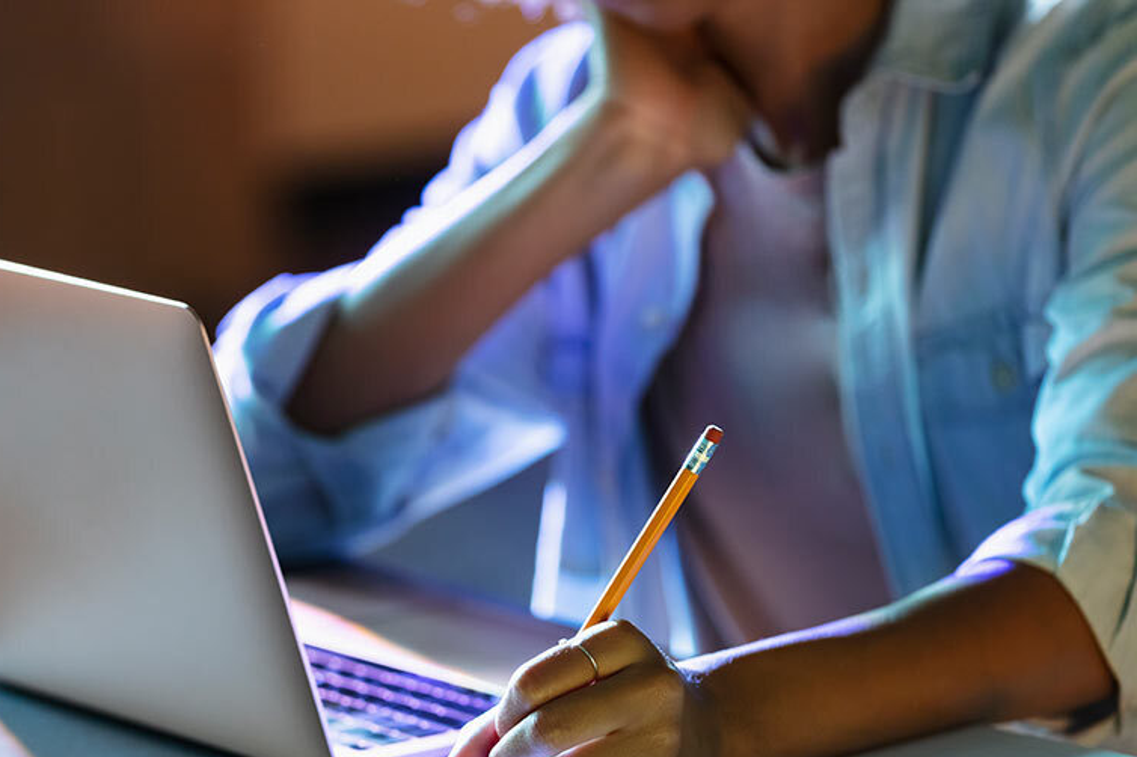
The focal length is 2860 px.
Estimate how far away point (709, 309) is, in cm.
165.1
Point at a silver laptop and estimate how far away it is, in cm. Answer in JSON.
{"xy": [98, 507], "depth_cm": 115.6}
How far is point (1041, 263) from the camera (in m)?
1.443
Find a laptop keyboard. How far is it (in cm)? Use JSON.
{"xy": [388, 701], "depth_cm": 123.4}
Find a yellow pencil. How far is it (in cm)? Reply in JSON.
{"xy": [644, 542], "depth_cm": 109.1}
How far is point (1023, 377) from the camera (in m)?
1.473
